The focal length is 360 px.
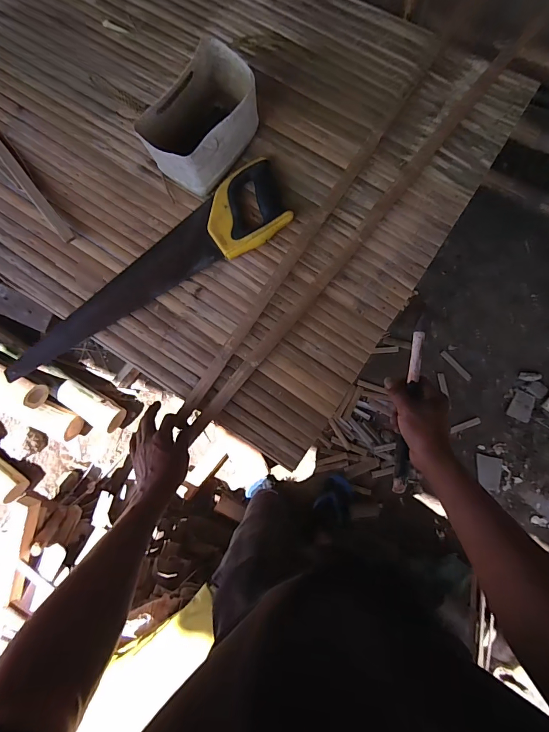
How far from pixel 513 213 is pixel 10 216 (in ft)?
5.132

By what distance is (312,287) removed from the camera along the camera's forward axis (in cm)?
63.3

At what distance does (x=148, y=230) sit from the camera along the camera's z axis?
680 mm

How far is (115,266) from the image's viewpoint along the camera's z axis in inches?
26.76

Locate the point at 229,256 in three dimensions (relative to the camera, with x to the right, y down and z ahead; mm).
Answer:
(-79, -192, 640)

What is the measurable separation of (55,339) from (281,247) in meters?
0.442

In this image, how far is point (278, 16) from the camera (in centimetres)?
74.2

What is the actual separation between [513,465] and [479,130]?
1.133 m

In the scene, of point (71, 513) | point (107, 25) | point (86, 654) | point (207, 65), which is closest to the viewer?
point (86, 654)

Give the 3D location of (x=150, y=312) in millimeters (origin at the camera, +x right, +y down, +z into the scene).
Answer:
(-225, -97, 656)

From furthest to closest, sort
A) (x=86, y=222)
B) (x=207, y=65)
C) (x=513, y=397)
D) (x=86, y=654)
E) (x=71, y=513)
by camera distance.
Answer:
(x=513, y=397), (x=71, y=513), (x=86, y=222), (x=207, y=65), (x=86, y=654)

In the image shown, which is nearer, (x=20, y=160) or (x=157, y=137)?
(x=157, y=137)

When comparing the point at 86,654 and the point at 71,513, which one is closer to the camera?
the point at 86,654

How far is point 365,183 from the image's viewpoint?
2.180 feet

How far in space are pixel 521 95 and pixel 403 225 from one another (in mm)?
333

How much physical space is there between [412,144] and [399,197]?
0.114m

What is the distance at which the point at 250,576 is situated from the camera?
0.537 m

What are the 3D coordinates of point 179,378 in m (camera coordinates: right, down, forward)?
(-0.166, 0.021, 0.635)

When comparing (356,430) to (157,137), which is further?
(356,430)

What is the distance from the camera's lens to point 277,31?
733 millimetres

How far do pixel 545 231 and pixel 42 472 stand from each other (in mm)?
2054

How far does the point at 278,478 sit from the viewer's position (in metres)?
1.322

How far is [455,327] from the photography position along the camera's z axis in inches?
55.01
